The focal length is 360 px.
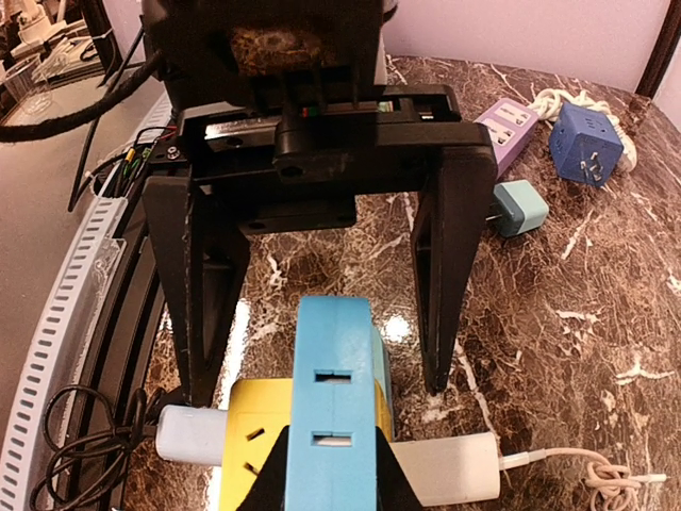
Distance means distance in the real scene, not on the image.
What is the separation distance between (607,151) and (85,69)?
2.867 feet

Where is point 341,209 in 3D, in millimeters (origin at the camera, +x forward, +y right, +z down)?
(149, 4, -19)

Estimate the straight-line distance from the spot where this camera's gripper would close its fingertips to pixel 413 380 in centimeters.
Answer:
13.8

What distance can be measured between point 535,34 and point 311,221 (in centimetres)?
57.5

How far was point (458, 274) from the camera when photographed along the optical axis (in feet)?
0.35

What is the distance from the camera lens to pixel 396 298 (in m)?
0.25

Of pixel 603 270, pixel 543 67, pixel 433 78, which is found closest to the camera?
pixel 603 270

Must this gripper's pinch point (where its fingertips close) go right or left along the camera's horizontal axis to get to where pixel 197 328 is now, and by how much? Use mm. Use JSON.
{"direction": "left", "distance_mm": 44}

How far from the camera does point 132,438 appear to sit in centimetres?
16.1

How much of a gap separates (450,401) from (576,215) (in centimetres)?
22.1

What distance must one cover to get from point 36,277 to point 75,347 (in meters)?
0.10

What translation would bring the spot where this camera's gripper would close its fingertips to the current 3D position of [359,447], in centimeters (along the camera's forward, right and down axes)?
(-3.3, 0.5, -1.7)

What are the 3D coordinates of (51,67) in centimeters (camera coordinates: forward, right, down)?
(60.6, -65.8, -44.6)

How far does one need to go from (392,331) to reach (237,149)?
0.17m

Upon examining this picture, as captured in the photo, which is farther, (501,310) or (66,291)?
(66,291)

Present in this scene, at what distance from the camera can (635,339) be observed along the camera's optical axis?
21.8 centimetres

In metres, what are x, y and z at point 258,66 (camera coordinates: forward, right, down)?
(0.067, -0.015, -0.039)

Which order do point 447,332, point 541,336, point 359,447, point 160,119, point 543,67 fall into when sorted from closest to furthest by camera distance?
point 359,447, point 447,332, point 541,336, point 160,119, point 543,67

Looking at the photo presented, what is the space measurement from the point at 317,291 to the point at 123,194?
0.23 metres

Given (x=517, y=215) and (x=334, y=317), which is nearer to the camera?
(x=334, y=317)

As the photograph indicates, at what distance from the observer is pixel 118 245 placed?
11.40 inches

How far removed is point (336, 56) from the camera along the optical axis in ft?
0.22

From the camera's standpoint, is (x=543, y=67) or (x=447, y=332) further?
(x=543, y=67)

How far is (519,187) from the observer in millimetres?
277

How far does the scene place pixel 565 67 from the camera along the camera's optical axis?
1.603ft

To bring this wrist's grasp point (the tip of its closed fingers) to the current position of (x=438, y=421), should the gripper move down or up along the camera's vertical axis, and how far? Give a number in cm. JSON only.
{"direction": "down", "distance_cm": 4.9}

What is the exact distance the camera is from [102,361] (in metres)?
0.24
